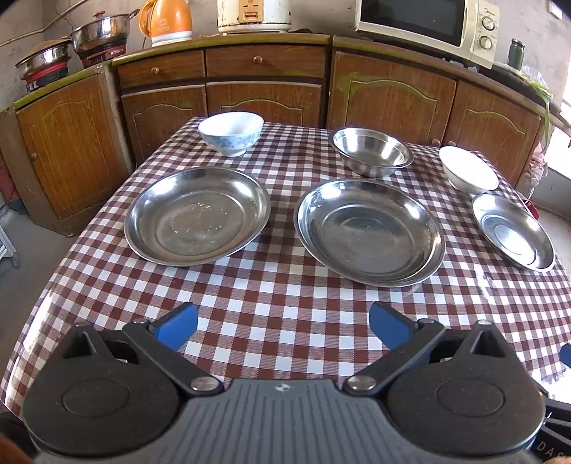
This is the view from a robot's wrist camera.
**Question:** How much farther away does point <407, 114> sit than point <264, 299>?
(A) 116 cm
(B) 21 cm
(C) 37 cm
(D) 66 cm
**Answer:** C

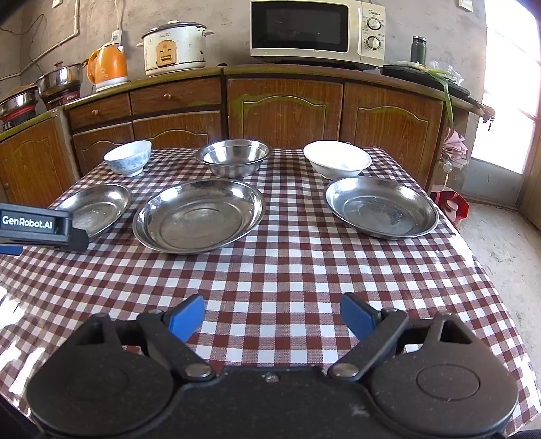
**Question:** How much farther away does point <255, 101> sit than point <283, 338>?
(A) 50 cm
(B) 30 cm
(C) 140 cm
(D) 83 cm
**Answer:** A

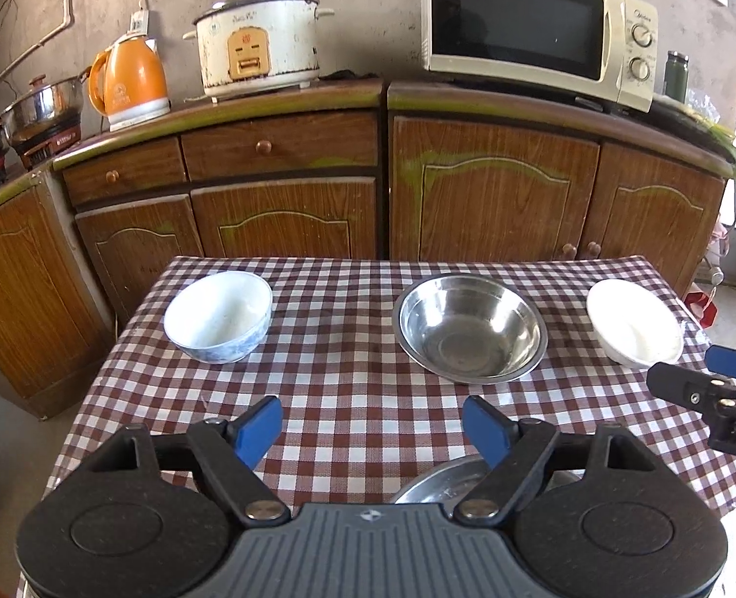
**Question:** How much farther away does point <540, 400> sit than point <116, 511>?
(A) 30 cm
(B) 19 cm
**Answer:** A

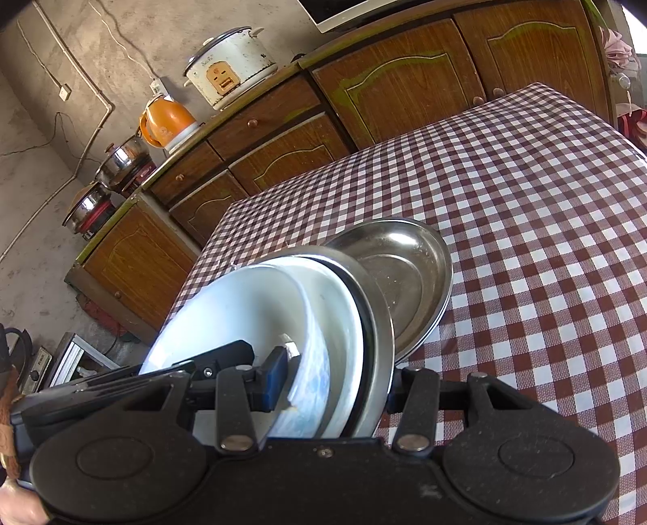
**Question:** How much farther away does point <508, 339> sit than point <368, 285>?
(A) 3 cm
(B) 5 cm
(C) 8 cm
**Answer:** C

